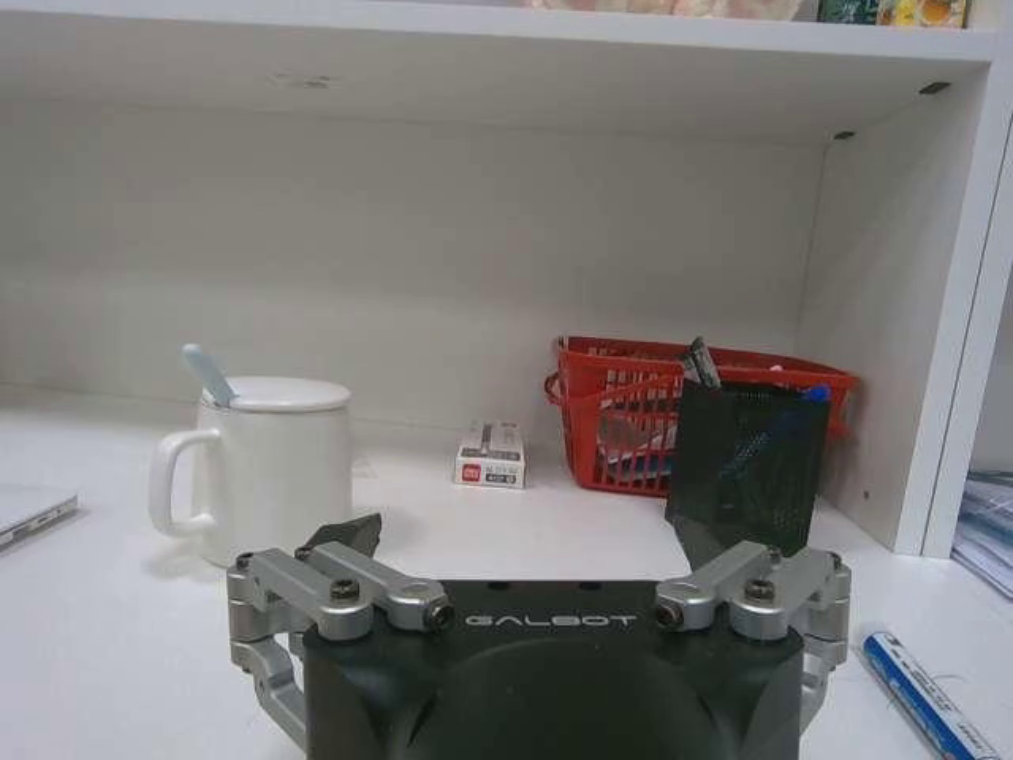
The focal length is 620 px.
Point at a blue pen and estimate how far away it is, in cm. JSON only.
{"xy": [926, 700], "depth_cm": 25.2}
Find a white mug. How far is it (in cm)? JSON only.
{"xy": [271, 463], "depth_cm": 32.8}
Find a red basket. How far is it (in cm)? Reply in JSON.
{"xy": [619, 426], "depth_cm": 49.7}
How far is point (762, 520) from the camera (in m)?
0.406
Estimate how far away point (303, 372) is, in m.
0.697
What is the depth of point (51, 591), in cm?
30.1
